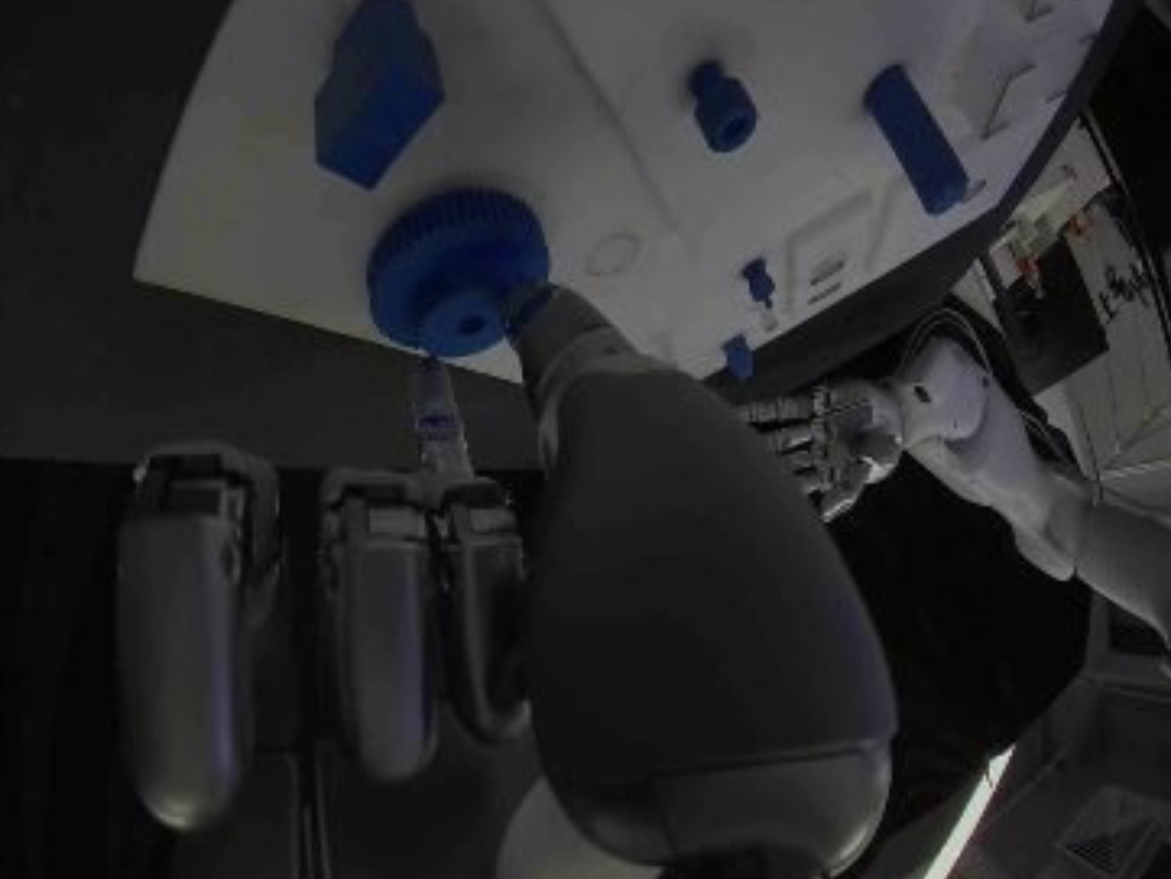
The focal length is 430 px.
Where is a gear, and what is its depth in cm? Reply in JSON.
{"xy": [455, 264], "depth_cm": 12.2}
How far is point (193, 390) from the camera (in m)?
0.151
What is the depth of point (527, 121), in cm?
10.4
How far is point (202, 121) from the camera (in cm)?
6.9
